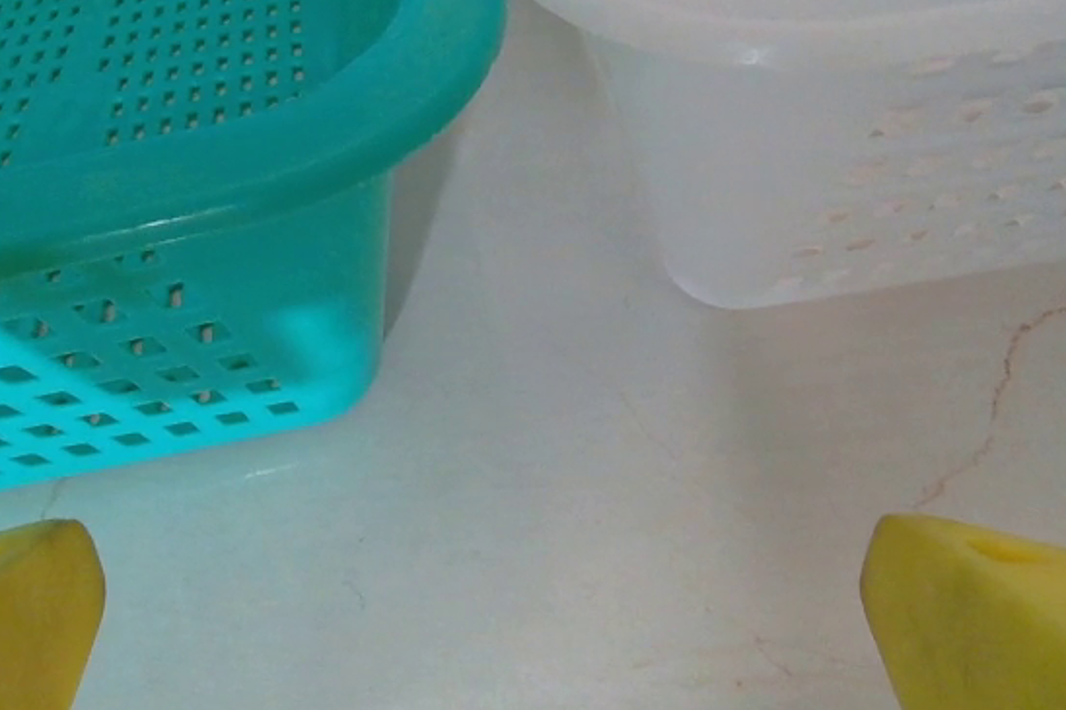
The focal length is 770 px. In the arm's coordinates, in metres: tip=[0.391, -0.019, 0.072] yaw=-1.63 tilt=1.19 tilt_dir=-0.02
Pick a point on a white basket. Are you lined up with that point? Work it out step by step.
White basket: at (825, 0)
Where the gripper would land if lowered vertically: (510, 684)
Error right in the image ≈ 0.042 m
Error up in the image ≈ 0.039 m
Image right, in the arm's axes = (cos(yaw), sin(yaw)) = (cos(-1.63), sin(-1.63)) = (-0.059, -0.998)
Image up, in the arm's axes = (-sin(yaw), cos(yaw)) = (0.998, -0.059)
Move = error right × image right + error up × image up = 0.042 × (-0.059, -0.998) + 0.039 × (0.998, -0.059) = (0.036, -0.044) m
Goal = tip + move = (0.391, -0.019) + (0.036, -0.044) = (0.427, -0.063) m
Length of the move = √(0.036² + (-0.044)²) = 0.057 m
Lined up (within 0.02 m)? 0.057 ≥ 0.02, so no
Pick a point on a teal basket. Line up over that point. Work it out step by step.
Teal basket: at (156, 39)
Where the gripper would land if lowered vertically: (510, 684)
Error right in the image ≈ -0.122 m
Error up in the image ≈ 0.214 m
Image right, in the arm's axes = (cos(yaw), sin(yaw)) = (cos(-1.63), sin(-1.63)) = (-0.059, -0.998)
Image up, in the arm's axes = (-sin(yaw), cos(yaw)) = (0.998, -0.059)
Move = error right × image right + error up × image up = -0.122 × (-0.059, -0.998) + 0.214 × (0.998, -0.059) = (0.221, 0.109) m
Goal = tip + move = (0.391, -0.019) + (0.221, 0.109) = (0.612, 0.090) m
Length of the move = √(0.221² + 0.109²) = 0.246 m
Lined up before moving (within 0.02 m)? 0.246 ≥ 0.02, so no
